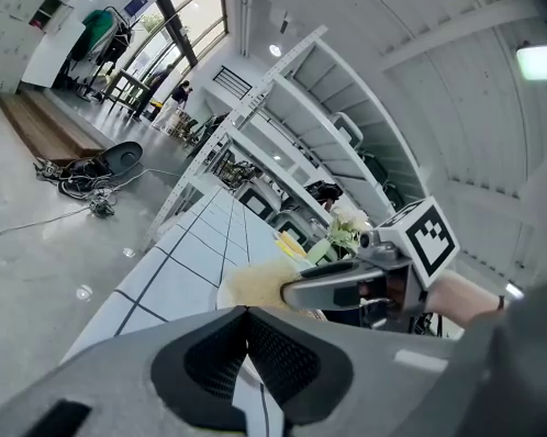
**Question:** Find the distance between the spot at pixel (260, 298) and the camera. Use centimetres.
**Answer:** The spot at pixel (260, 298) sits about 16.4 centimetres away.

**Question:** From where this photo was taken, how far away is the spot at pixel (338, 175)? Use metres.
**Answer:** That's 1.597 metres.

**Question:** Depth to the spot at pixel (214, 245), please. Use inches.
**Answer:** Roughly 9.5 inches from the viewpoint.

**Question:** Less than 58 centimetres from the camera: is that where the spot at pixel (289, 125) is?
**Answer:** Nope.

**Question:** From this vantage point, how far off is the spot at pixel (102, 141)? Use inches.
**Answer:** Roughly 42.5 inches.

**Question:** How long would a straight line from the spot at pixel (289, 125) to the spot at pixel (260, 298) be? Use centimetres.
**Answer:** Roughly 156.2 centimetres.

